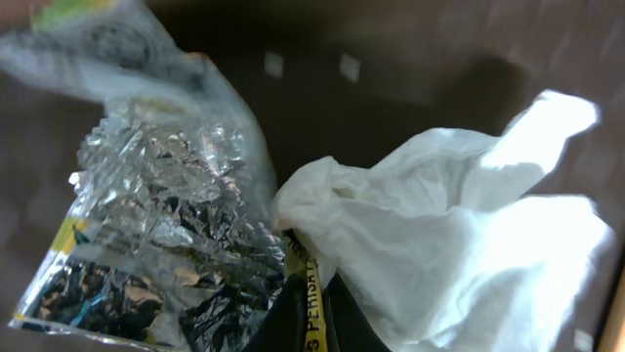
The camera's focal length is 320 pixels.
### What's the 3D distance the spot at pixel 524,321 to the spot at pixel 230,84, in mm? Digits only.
115

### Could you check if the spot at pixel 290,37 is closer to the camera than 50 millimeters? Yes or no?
no

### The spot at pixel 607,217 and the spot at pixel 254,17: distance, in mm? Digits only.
128

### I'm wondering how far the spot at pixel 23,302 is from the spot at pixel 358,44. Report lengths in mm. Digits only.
120

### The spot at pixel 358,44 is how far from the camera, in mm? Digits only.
96

